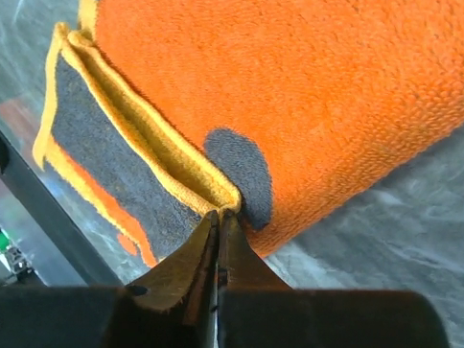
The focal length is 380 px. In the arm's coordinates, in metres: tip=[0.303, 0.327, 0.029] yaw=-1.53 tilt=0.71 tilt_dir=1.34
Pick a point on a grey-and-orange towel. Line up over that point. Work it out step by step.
Grey-and-orange towel: pixel (262, 80)
Spot straight below the gripper: (230, 212)
Gap right in the picture ≈ 0.012 m
Gap up in the picture ≈ 0.062 m
Picture right, in the arm's axes = (cos(yaw), sin(yaw)) = (cos(-1.53), sin(-1.53)) = (0.041, -0.999)
Picture up, in the arm's axes = (-sin(yaw), cos(yaw)) = (0.999, 0.041)
Move = gap right × picture right + gap up × picture up = 0.012 × (0.041, -0.999) + 0.062 × (0.999, 0.041) = (0.062, -0.009) m
Goal = tip + move = (0.303, 0.327) + (0.062, -0.009) = (0.365, 0.318) m
Distance to move = √(0.062² + (-0.009)²) = 0.063 m
Lined up before the move (within 0.02 m)? 0.063 ≥ 0.02, so no
